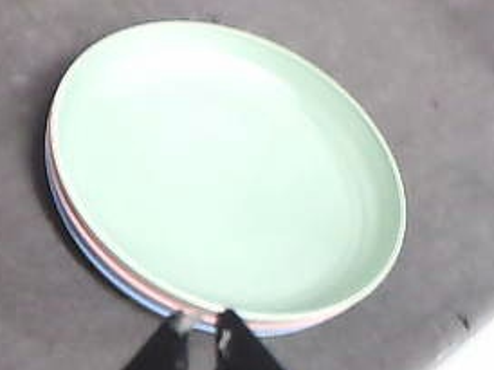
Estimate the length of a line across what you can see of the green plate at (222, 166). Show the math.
Physical size ≈ 20.6 cm
Opposite edges: (58, 86), (395, 255)
Apparent size = √((395 − 58)² + (255 − 86)²) = 377 px
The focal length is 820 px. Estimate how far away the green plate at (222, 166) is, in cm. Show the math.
Depth = focal length × physical size ÷ apparent size = 820 × 20.6 ÷ 377 = 44.8 cm
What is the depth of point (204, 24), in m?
0.513
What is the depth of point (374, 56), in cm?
58.5
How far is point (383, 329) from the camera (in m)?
0.459
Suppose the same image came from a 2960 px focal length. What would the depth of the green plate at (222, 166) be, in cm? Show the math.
Depth = focal length × physical size ÷ apparent size = 2960 × 20.6 ÷ 377 = 161.7 cm
